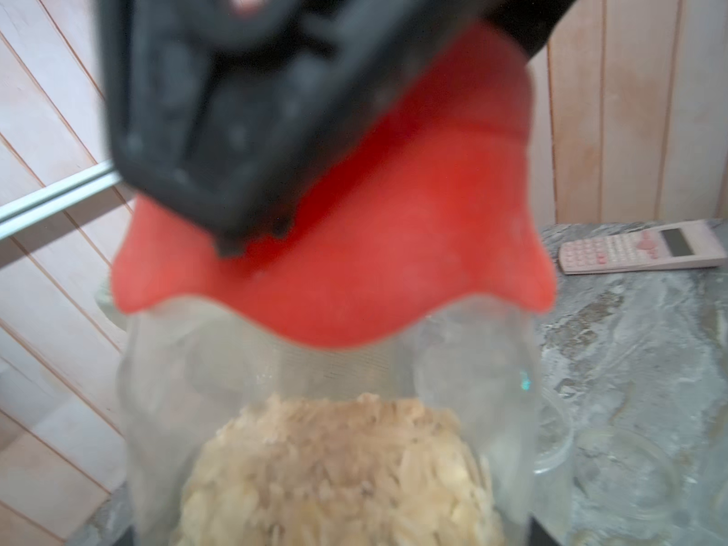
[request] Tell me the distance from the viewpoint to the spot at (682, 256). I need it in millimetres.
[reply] 416 millimetres
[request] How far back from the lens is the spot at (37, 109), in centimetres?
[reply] 39.3 centimetres
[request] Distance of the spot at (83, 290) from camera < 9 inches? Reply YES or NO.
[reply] NO
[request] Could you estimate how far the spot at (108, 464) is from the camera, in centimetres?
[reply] 45.4 centimetres
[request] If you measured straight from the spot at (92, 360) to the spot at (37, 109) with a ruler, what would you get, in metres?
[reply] 0.349 metres
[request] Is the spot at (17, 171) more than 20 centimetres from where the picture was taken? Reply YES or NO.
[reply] YES
